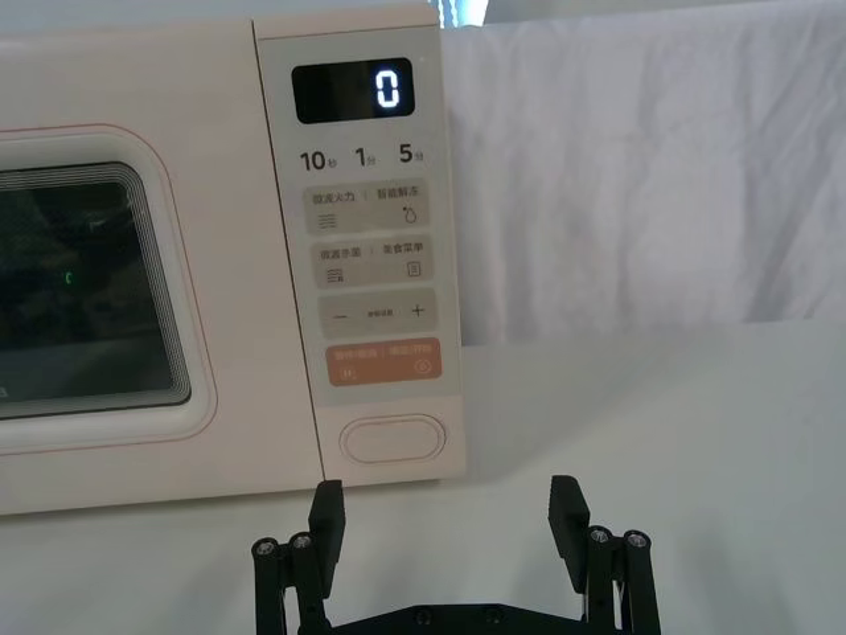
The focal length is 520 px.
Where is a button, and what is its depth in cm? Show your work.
Position in the image: (391, 438)
Edges: (340, 444), (445, 433)
Size in pixels = √((445 − 340)² + (444 − 433)²) = 106 px
Actual size ≈ 5.7 cm
Distance = focal length × actual size / size in pixels = 520 × 5.7 / 106 = 28.0 cm
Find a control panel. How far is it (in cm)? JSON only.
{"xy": [365, 252], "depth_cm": 24.9}
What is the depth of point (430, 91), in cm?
22.7
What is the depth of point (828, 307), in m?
0.586
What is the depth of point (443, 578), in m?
0.246
